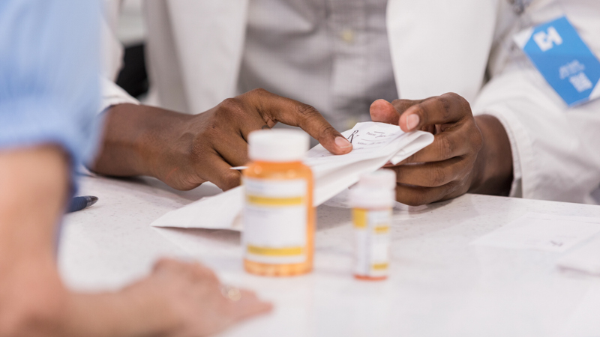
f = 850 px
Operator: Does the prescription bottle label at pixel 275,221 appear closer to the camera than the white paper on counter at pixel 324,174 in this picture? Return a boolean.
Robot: True
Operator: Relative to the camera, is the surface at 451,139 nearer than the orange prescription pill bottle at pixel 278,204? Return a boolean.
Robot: False
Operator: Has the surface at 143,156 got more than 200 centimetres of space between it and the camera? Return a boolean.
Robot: False
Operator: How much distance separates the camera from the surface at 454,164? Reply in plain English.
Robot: As far as I can tell, the surface at 454,164 is 74.4 centimetres from the camera.
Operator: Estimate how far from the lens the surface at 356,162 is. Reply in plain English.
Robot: From the lens, the surface at 356,162 is about 66.7 centimetres away.
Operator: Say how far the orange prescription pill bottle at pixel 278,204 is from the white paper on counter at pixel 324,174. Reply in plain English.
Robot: Straight-line distance, the orange prescription pill bottle at pixel 278,204 to the white paper on counter at pixel 324,174: 11.8 centimetres.
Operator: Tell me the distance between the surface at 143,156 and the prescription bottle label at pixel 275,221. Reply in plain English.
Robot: The distance from the surface at 143,156 to the prescription bottle label at pixel 275,221 is 31.6 centimetres.
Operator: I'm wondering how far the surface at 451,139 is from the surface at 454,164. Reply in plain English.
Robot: Measured point to point, the surface at 454,164 and the surface at 451,139 are 2.8 centimetres apart.
